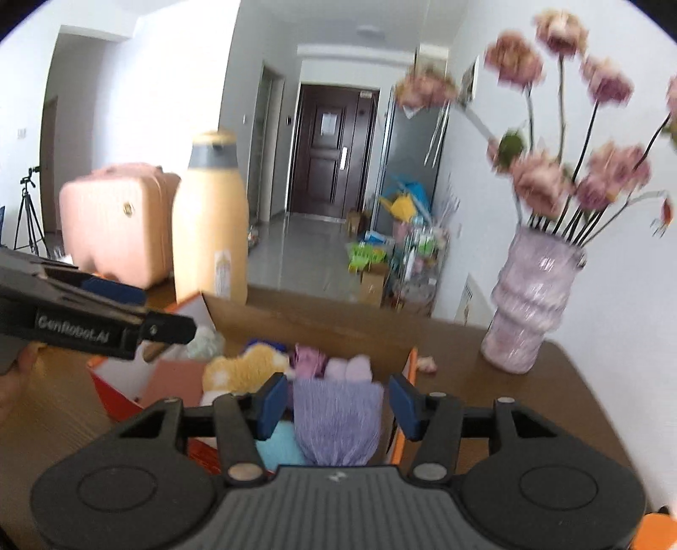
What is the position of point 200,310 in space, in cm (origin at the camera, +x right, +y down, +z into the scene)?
(-21.1, 0.8, 44.2)

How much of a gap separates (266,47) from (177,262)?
3.500 meters

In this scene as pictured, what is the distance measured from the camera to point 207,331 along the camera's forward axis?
390 millimetres

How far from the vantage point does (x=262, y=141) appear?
139.08 inches

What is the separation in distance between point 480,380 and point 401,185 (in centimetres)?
229.2

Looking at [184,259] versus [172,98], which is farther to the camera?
[172,98]

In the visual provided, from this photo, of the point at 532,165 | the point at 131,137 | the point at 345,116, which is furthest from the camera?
the point at 345,116

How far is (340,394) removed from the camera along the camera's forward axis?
31.1 cm

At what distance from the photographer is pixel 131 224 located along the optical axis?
482 millimetres

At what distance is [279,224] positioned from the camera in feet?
13.874

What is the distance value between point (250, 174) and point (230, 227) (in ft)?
11.173

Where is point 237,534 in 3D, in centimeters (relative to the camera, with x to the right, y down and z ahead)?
(-1.6, 3.6, 3.8)

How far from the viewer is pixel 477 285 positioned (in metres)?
1.322

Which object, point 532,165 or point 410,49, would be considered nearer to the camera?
point 532,165

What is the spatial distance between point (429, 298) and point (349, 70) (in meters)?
3.781

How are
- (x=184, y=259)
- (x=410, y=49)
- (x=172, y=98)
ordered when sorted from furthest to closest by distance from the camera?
(x=410, y=49), (x=172, y=98), (x=184, y=259)

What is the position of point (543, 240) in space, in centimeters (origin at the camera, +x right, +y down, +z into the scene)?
(29.8, -9.5, 38.4)

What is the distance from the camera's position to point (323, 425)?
271 mm

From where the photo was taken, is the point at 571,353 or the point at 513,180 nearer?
the point at 513,180

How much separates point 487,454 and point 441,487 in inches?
13.51

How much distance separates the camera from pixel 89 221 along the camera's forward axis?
0.480 m

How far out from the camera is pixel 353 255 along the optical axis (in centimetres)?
281.4

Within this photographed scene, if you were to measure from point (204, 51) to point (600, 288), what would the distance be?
3.204m
